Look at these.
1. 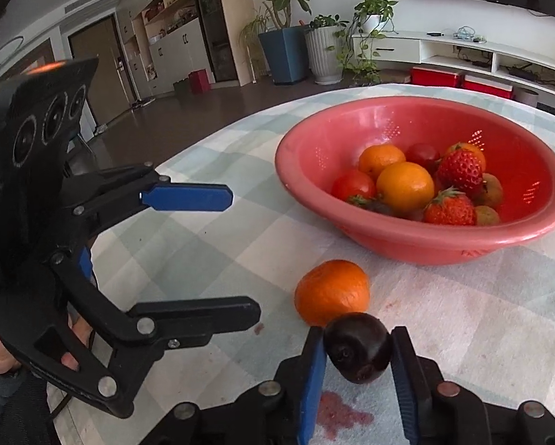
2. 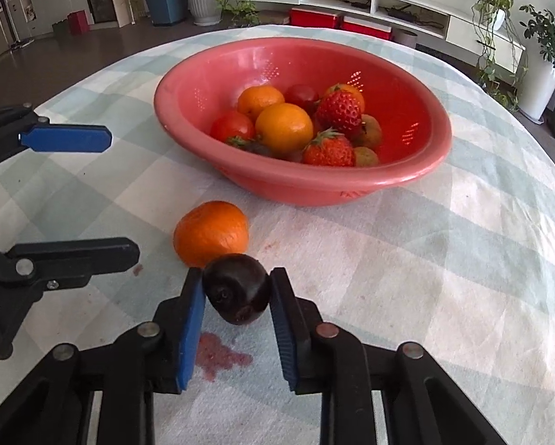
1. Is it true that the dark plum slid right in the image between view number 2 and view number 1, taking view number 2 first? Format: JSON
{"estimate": "yes"}
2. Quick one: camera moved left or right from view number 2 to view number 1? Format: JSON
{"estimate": "left"}
